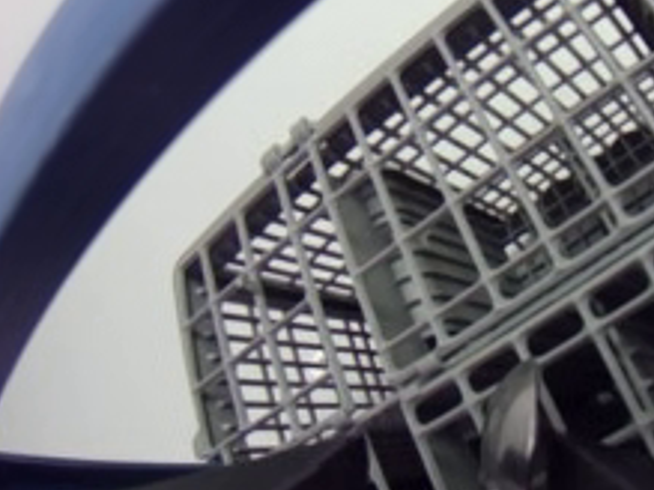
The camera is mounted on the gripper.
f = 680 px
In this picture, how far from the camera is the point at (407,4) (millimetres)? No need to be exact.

about 332 mm

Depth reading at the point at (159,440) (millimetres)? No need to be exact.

about 407 mm

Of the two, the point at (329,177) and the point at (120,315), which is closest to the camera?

the point at (329,177)

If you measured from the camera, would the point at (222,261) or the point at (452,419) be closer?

the point at (452,419)

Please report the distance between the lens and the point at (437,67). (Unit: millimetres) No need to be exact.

about 156 mm

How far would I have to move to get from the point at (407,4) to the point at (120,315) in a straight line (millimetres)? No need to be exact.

about 286 mm

